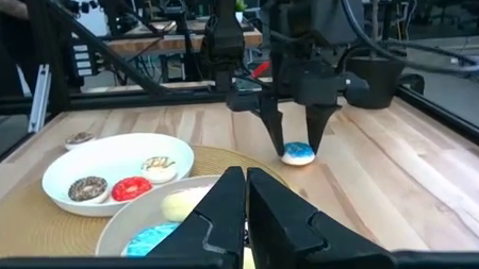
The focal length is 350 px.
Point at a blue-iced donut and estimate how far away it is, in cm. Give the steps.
Position in the image: (298, 155)
Edges: (284, 154), (314, 154)
Size in pixels = 314 - 284 = 30 px
Real size ≈ 4.0 cm
Depth = focal length * real size / size in pixels = 350 * 4.0 / 30 = 46.7 cm
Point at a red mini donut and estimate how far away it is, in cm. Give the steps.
Position in the image: (132, 186)
Edges: (111, 197), (147, 179)
Size in pixels = sqrt((147 - 111)^2 + (197 - 179)^2) = 40 px
Real size ≈ 4.5 cm
Depth = focal length * real size / size in pixels = 350 * 4.5 / 40 = 39.4 cm
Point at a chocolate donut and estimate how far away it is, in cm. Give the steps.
Position in the image: (87, 188)
Edges: (69, 193), (107, 183)
Size in pixels = sqrt((107 - 69)^2 + (193 - 183)^2) = 39 px
Real size ≈ 4.5 cm
Depth = focal length * real size / size in pixels = 350 * 4.5 / 39 = 40.4 cm
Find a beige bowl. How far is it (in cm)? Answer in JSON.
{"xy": [139, 215], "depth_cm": 35.2}
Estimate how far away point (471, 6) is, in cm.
406.1
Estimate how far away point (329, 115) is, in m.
0.457
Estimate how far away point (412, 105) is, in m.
0.666
